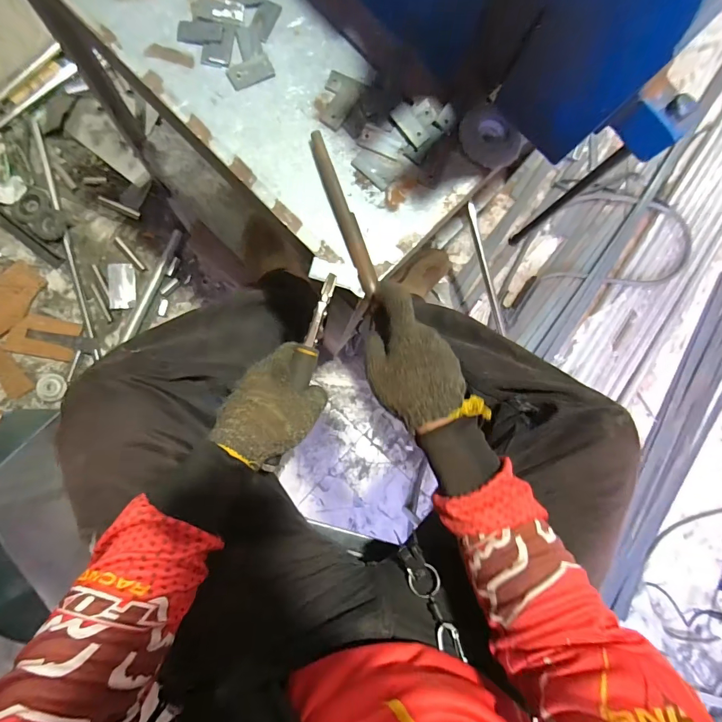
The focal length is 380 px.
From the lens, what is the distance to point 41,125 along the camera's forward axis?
86.7 cm

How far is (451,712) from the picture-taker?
280 millimetres

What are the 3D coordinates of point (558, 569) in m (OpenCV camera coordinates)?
(0.161, 0.170, 0.309)

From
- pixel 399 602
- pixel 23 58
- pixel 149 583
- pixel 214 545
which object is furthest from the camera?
pixel 23 58

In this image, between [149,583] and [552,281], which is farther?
[552,281]

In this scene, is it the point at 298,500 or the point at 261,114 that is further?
the point at 298,500

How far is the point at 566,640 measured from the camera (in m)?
0.288

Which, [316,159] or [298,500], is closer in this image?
[316,159]

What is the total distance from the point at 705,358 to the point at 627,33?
108.5 centimetres

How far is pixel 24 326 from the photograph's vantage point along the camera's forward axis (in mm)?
811

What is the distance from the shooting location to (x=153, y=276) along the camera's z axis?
2.870 ft

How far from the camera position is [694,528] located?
0.984 m

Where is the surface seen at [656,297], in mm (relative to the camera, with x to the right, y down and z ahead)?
(803, -172, 1029)

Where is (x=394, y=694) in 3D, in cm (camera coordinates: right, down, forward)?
(2.4, 24.2, 27.5)

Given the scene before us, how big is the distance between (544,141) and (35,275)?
1.014m

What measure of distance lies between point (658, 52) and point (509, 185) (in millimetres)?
815

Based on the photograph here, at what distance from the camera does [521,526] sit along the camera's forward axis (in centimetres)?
31.8

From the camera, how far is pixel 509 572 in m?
0.306

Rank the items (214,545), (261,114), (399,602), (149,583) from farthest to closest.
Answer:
(261,114) > (399,602) > (214,545) > (149,583)

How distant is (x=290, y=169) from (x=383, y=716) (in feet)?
1.615

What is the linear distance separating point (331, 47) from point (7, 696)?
2.058 ft

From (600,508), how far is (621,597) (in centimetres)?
76.0

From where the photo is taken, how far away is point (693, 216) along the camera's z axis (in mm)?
1076
